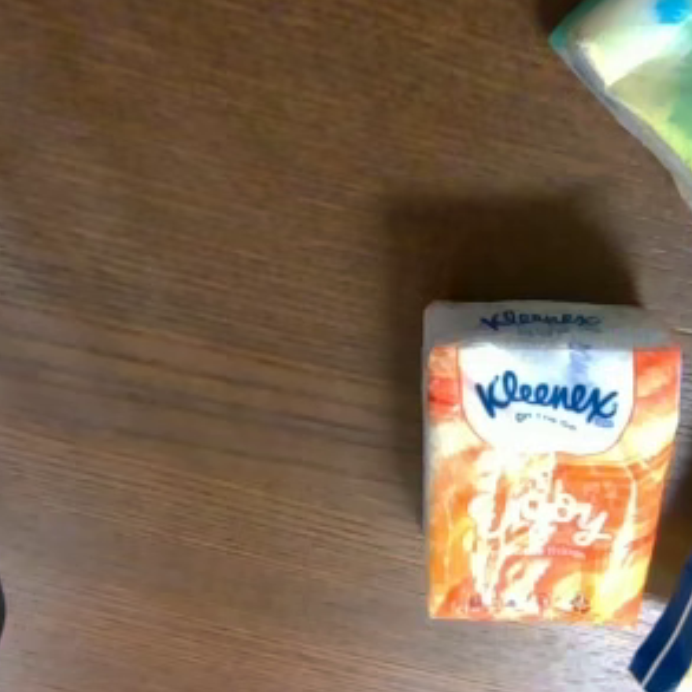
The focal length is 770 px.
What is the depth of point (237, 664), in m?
0.226
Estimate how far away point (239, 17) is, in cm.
16.0
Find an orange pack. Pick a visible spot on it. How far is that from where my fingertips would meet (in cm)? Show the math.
Where the fingertips would meet: pixel (374, 571), depth: about 9.5 cm
Orange pack: pixel (553, 374), depth: about 15.5 cm
Forward = object depth - fingertip depth = 15.5 - 9.5 = 6.0 cm
Right of the fingertips: about 3.6 cm
Down from the fingertips: about -1.9 cm
Straight-line distance = sqrt(forward^2 + right^2 + down^2) = sqrt(6.0^2 + 3.6^2 + (-1.9)^2) = 7.3 cm
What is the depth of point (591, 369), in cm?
15.4
